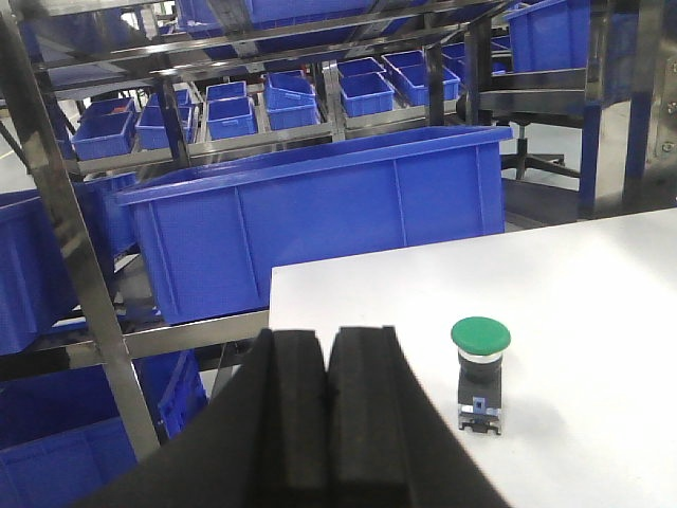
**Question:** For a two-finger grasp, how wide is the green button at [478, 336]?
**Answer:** Probably around 3.6 cm.

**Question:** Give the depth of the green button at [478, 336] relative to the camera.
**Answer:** Roughly 33.8 cm.

